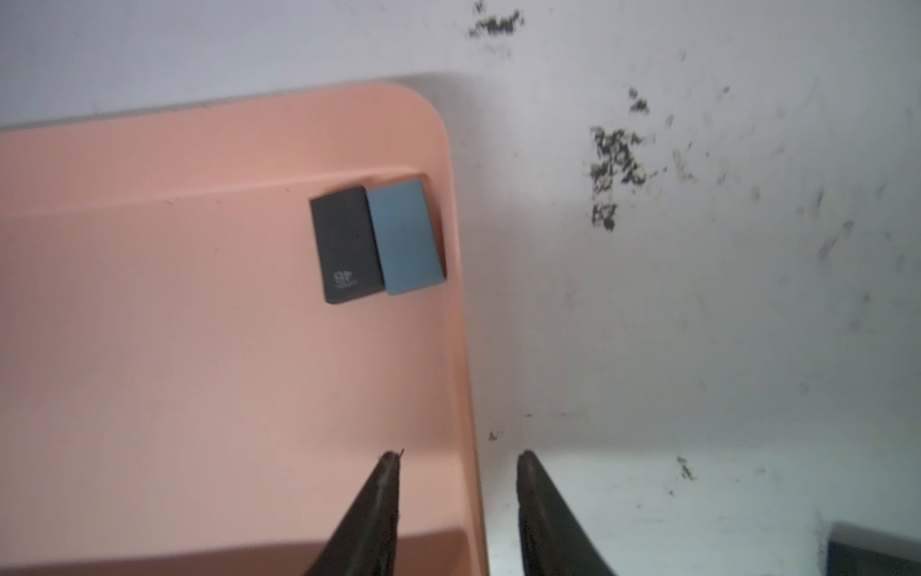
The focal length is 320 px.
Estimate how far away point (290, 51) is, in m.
0.170
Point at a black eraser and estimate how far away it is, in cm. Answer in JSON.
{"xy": [350, 265], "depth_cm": 13.6}
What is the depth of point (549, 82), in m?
0.160
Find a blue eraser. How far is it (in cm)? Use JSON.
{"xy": [407, 253], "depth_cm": 13.6}
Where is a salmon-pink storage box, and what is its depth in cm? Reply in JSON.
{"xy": [206, 402], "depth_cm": 14.1}
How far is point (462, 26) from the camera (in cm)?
16.7
